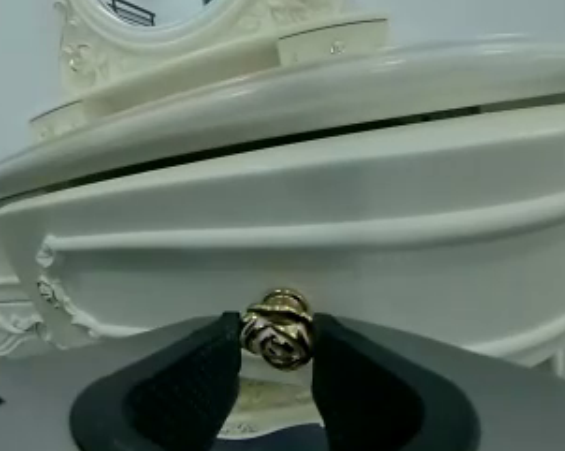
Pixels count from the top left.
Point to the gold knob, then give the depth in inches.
(277, 330), 4 inches
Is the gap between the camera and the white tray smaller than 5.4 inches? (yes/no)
not visible
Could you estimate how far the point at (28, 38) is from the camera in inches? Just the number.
19
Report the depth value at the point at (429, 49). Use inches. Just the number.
4
